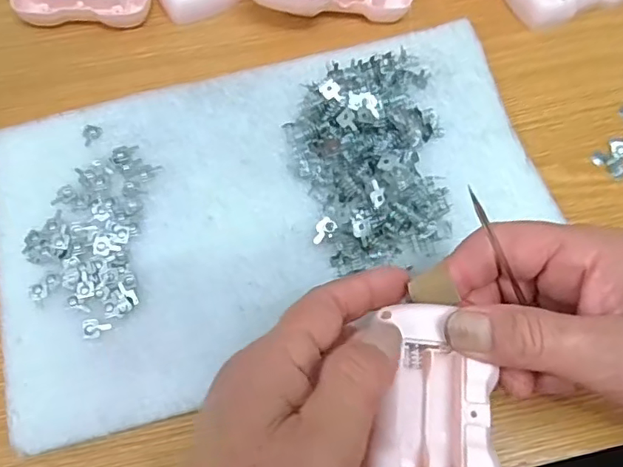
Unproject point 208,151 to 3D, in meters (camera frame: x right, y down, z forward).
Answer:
(-0.061, -0.048, 0.316)

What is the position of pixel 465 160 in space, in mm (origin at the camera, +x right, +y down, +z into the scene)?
(88, -42, 324)

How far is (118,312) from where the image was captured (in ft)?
0.901

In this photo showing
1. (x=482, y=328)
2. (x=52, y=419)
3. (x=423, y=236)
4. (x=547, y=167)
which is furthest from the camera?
(x=547, y=167)

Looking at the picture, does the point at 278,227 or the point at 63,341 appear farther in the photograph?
the point at 278,227

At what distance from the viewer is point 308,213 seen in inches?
11.92

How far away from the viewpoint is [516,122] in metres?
0.348

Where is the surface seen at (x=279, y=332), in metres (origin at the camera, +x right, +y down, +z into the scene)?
(-0.013, 0.039, 0.213)

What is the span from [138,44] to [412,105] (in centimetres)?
18.1

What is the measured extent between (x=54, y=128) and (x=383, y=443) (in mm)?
253

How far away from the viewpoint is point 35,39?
351mm

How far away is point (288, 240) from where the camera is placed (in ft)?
0.977

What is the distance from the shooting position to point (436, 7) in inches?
14.82

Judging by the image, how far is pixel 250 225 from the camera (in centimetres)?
30.1

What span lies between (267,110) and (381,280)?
139 mm

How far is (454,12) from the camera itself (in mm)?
375

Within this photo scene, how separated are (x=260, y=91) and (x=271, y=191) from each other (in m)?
0.068

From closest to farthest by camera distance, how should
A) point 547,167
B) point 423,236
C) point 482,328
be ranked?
point 482,328
point 423,236
point 547,167

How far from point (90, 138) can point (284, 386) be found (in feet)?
0.669

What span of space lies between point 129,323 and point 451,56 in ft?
0.829

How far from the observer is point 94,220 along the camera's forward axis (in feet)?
0.962

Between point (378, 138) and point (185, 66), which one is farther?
point (185, 66)
